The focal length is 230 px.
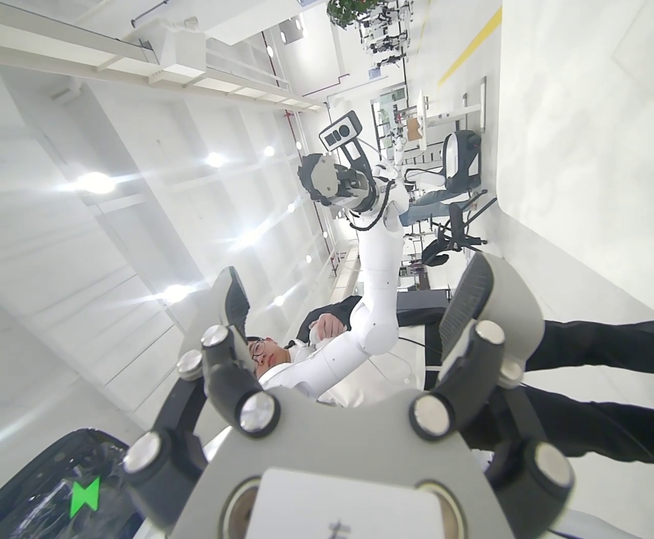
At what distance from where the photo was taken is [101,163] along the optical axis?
378.8cm

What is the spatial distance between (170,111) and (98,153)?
1604 mm

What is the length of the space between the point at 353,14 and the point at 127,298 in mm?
6707

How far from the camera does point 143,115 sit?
4.263 m

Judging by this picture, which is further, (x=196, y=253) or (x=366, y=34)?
(x=366, y=34)

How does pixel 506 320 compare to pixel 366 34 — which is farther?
pixel 366 34

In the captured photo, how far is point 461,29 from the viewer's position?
267.9 cm

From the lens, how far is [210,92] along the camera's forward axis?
514.8 centimetres

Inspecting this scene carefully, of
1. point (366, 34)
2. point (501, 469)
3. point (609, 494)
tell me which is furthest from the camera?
point (366, 34)

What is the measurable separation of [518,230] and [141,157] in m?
5.880

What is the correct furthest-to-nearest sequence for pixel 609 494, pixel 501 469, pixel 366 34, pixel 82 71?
pixel 366 34
pixel 82 71
pixel 609 494
pixel 501 469

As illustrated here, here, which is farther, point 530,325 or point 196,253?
point 196,253

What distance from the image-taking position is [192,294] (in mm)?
4722

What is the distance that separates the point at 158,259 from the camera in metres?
4.313

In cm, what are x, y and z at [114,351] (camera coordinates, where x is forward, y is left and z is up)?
(375.2, 383.4, -163.9)

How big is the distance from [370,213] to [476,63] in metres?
3.046

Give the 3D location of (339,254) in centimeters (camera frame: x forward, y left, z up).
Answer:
(831.2, 25.9, -10.1)

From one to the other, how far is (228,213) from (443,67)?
5.034 meters

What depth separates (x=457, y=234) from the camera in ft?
7.804

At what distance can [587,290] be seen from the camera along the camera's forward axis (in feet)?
4.161

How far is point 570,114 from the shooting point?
10.33 inches

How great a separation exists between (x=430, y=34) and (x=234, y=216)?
5299mm

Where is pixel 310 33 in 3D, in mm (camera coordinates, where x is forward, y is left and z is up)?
(5811, 927, 5591)
